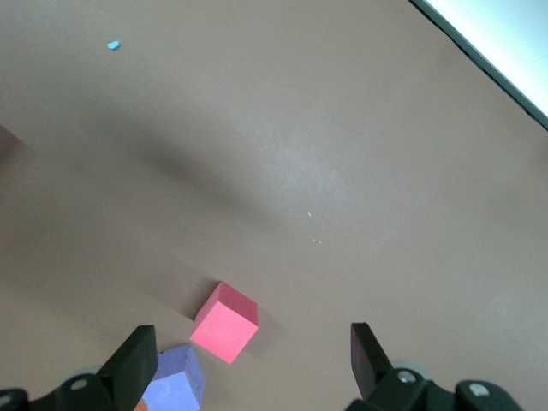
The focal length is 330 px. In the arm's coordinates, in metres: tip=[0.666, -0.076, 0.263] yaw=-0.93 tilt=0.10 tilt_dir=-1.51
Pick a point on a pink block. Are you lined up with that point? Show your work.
Pink block: pixel (227, 320)
Going straight down, the gripper lands at: (248, 218)
Offset right in the image: about -0.029 m
Offset up in the image: about -0.108 m
Image right, in the arm's axes = (cos(yaw), sin(yaw)) = (cos(-0.93), sin(-0.93)) = (0.598, -0.802)
Image up, in the arm's axes = (-sin(yaw), cos(yaw)) = (0.802, 0.598)
Move = offset right * image right + offset up * image up = -0.029 * (0.598, -0.802) + (-0.108) * (0.802, 0.598) = (-0.104, -0.041) m
Goal = tip + move = (0.666, -0.076) + (-0.104, -0.041) = (0.562, -0.117) m
Distance to move = sqrt((-0.104)^2 + (-0.041)^2) = 0.112 m
Lined up (within 0.02 m)? 0.112 >= 0.02, so no
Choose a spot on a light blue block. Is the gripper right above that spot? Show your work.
Light blue block: pixel (175, 389)
Going straight down, the gripper lands at: (248, 218)
Offset right in the image: about -0.092 m
Offset up in the image: about -0.193 m
Image right, in the arm's axes = (cos(yaw), sin(yaw)) = (cos(-0.93), sin(-0.93)) = (0.598, -0.802)
Image up, in the arm's axes = (-sin(yaw), cos(yaw)) = (0.802, 0.598)
Move = offset right * image right + offset up * image up = -0.092 * (0.598, -0.802) + (-0.193) * (0.802, 0.598) = (-0.210, -0.042) m
Goal = tip + move = (0.666, -0.076) + (-0.210, -0.042) = (0.456, -0.118) m
Distance to move = sqrt((-0.210)^2 + (-0.042)^2) = 0.214 m
Lined up (within 0.02 m)? 0.214 >= 0.02, so no
